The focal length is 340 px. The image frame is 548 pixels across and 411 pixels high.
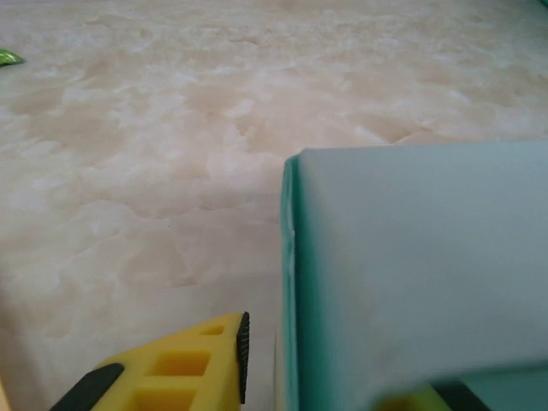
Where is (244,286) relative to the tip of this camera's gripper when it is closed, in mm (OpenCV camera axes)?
(-12, 1, 58)

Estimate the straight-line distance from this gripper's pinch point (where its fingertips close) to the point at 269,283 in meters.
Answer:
0.059

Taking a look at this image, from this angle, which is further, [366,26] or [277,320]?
[366,26]

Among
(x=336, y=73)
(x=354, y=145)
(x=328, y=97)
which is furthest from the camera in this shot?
(x=336, y=73)

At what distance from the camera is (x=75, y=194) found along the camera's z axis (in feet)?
0.621

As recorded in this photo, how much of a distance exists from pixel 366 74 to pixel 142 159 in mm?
180

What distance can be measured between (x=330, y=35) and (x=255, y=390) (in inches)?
11.74

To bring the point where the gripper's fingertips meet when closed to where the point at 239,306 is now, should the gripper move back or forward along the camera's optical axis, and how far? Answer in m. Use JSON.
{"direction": "forward", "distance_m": 0.052}

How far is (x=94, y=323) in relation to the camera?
142mm

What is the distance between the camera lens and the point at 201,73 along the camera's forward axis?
0.270 meters

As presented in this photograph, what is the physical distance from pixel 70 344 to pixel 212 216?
0.084 meters

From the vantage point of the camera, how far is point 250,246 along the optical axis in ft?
0.542

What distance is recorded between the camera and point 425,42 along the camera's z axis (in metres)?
0.297

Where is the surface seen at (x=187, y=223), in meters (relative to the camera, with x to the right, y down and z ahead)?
(-0.042, 0.008, 0.175)

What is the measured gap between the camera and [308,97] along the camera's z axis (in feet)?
0.806

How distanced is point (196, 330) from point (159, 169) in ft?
0.462

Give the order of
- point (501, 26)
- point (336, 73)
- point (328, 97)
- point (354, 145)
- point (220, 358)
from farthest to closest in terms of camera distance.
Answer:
1. point (501, 26)
2. point (336, 73)
3. point (328, 97)
4. point (354, 145)
5. point (220, 358)

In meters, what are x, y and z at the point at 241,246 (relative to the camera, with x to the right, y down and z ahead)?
(-0.013, 0.019, 0.165)

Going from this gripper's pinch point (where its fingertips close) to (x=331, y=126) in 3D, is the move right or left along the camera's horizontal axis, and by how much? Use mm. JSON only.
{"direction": "right", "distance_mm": 41}

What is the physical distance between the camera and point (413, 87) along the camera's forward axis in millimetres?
251

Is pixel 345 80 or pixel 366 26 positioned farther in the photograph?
pixel 366 26

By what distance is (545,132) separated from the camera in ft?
0.706

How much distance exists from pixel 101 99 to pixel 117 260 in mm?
148

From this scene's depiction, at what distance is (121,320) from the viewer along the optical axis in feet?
0.468

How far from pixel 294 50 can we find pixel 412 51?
100 mm

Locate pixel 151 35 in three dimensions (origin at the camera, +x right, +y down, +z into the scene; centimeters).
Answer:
(-11.0, -16.4, 31.6)
